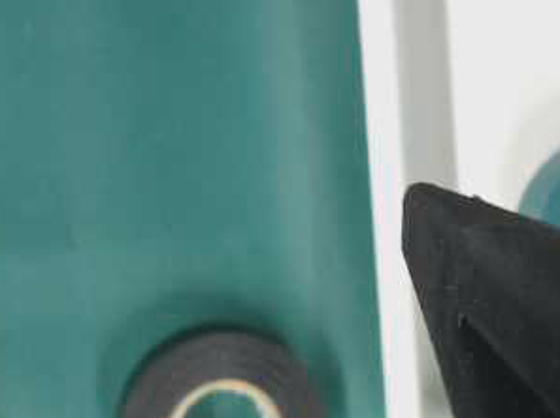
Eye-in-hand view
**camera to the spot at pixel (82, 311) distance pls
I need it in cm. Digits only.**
38.9

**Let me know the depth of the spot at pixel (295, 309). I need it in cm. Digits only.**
40.4

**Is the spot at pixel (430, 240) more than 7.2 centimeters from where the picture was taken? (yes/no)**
yes

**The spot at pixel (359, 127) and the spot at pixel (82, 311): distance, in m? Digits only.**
0.108

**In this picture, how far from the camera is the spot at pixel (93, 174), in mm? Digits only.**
386

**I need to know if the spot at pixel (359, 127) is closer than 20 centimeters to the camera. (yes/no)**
no

